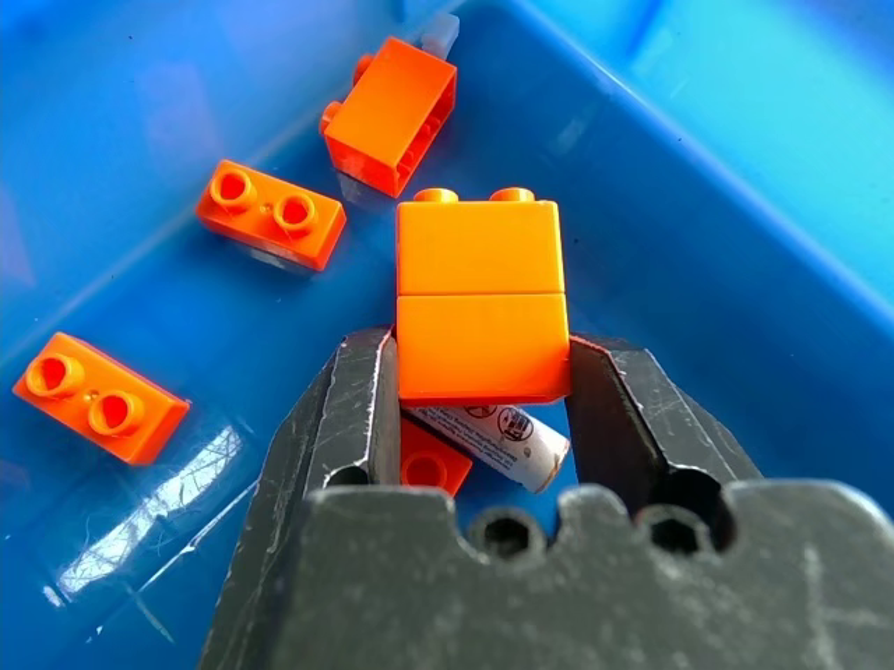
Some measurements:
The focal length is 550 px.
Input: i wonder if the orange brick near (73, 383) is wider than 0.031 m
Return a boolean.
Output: False
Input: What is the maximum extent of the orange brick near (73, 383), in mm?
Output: 31 mm
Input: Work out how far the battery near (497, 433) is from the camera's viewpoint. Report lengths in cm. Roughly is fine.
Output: 12 cm
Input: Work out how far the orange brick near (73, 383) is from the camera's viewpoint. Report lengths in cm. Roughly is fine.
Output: 11 cm
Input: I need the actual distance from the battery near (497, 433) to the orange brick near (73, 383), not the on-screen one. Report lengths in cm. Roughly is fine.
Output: 9 cm
